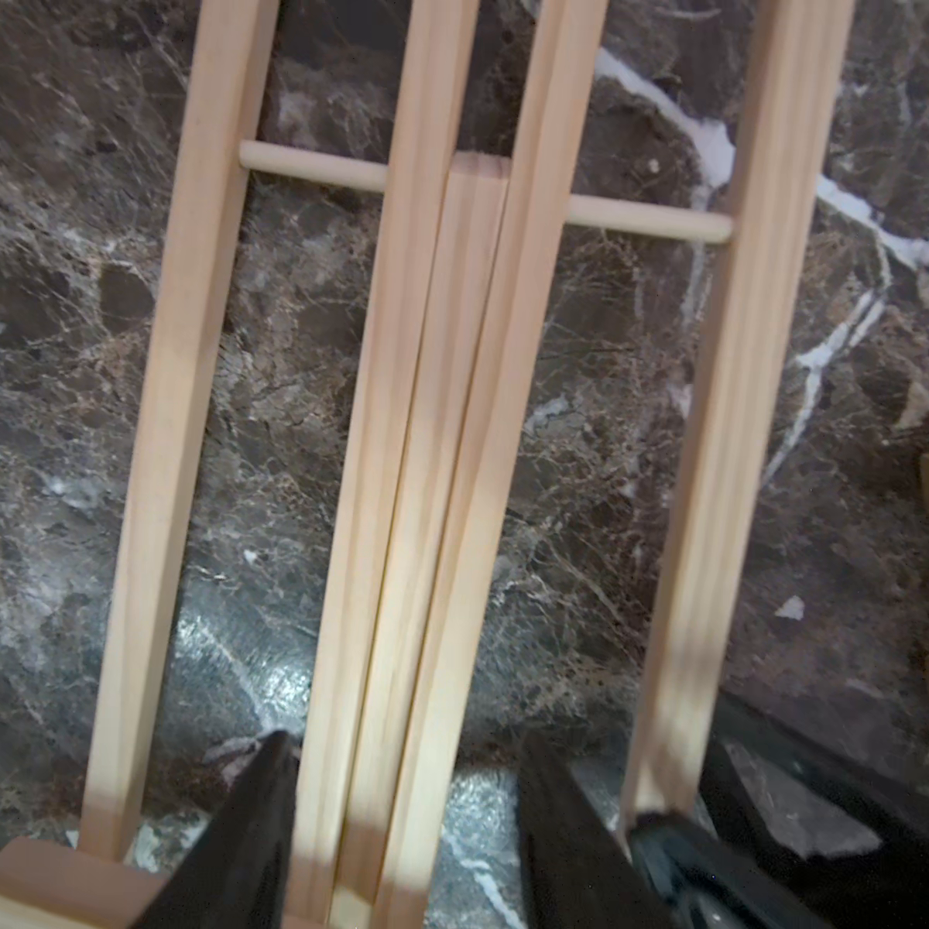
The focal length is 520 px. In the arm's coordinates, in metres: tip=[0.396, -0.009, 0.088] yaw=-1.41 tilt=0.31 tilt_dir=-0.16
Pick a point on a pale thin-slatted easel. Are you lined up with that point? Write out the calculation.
Pale thin-slatted easel: at (475, 214)
Going straight down, the gripper lands at: (387, 628)
Error right in the picture: about 0.022 m
Error up in the picture: about 0.099 m
Picture right, in the arm's axes = (cos(yaw), sin(yaw)) = (cos(-1.41), sin(-1.41)) = (0.160, -0.987)
Picture up, in the arm's axes = (-sin(yaw), cos(yaw)) = (0.987, 0.160)
Move = error right * picture right + error up * picture up = 0.022 * (0.160, -0.987) + 0.099 * (0.987, 0.160) = (0.101, -0.006) m
Goal = tip + move = (0.396, -0.009) + (0.101, -0.006) = (0.497, -0.015) m
Distance to move = sqrt(0.101^2 + (-0.006)^2) = 0.101 m
Lined up (within 0.02 m)? 0.101 >= 0.02, so no
